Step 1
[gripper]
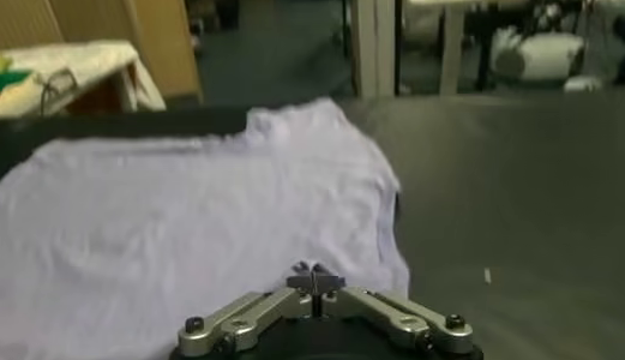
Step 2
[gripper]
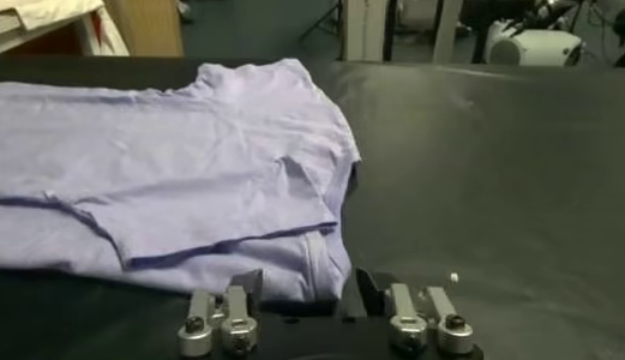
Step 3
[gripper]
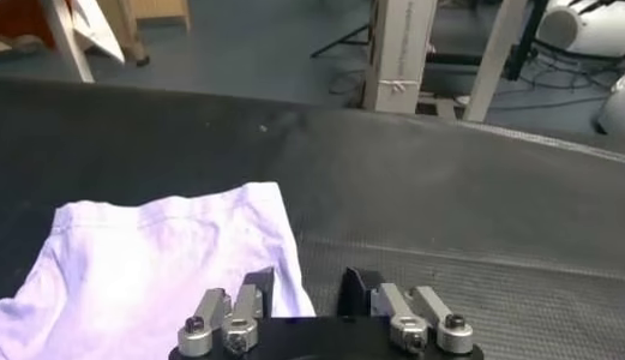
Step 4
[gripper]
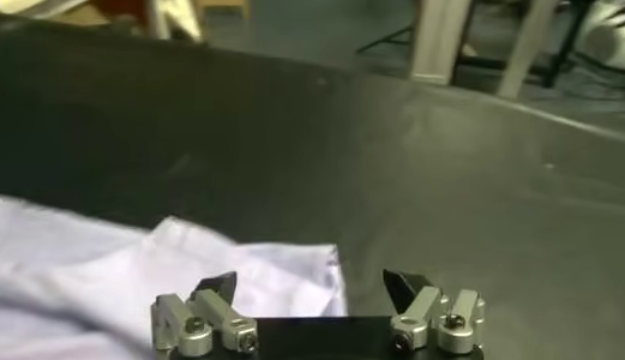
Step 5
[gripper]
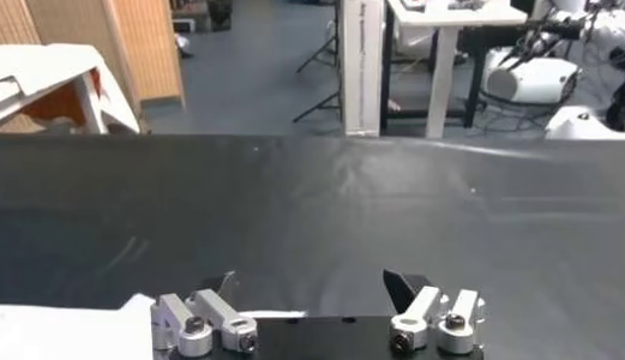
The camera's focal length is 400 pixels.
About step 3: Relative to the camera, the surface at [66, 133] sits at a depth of 32 centimeters.
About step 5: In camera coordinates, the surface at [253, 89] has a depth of 299 centimeters.
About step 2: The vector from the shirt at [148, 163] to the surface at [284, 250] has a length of 19 centimeters.
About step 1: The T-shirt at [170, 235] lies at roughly 42 centimeters from the camera.
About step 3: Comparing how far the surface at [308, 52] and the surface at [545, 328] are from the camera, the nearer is the surface at [545, 328].
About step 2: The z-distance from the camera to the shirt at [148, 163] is 37 centimeters.
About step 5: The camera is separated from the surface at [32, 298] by 34 centimeters.
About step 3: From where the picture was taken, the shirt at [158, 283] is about 22 centimeters away.
